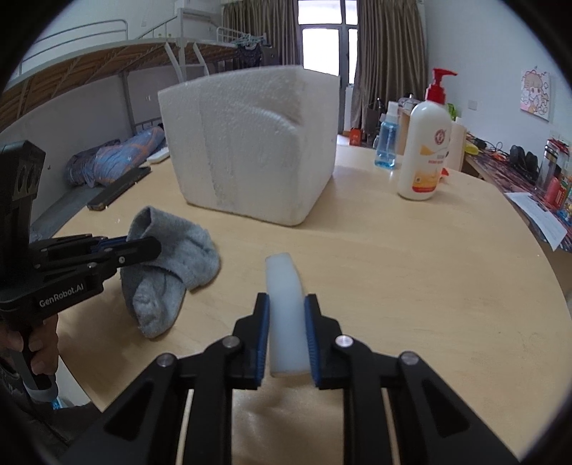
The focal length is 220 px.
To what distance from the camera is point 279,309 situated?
11.8cm

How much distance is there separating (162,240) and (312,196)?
16.4cm

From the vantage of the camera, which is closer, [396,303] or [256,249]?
[396,303]

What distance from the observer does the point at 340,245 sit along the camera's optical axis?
0.211m

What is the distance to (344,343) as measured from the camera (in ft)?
0.243

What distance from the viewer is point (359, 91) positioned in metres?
2.623

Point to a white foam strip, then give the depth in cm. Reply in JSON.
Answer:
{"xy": [284, 275], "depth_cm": 14.0}

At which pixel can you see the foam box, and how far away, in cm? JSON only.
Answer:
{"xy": [250, 150], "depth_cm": 18.8}

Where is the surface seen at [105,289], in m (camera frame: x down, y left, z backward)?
(0.049, 0.191, -0.169)

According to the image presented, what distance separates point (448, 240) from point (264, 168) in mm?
227

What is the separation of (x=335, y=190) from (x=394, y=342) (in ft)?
0.725

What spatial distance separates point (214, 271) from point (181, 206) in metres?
0.150

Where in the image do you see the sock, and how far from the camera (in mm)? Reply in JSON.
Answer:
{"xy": [178, 258], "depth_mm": 170}

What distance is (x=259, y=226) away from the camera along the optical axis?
0.777ft

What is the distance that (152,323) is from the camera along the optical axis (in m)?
0.134

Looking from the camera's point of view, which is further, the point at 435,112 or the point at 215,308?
the point at 435,112

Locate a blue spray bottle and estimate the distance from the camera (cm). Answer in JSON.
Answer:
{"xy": [386, 143], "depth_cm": 34.0}

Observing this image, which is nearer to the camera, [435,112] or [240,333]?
[240,333]

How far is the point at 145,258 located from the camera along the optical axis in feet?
0.469

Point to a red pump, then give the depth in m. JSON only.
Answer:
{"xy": [437, 93], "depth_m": 0.178}

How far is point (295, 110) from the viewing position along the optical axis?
15.2cm

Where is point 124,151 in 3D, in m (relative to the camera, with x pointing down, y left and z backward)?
(-0.604, 1.055, -1.047)
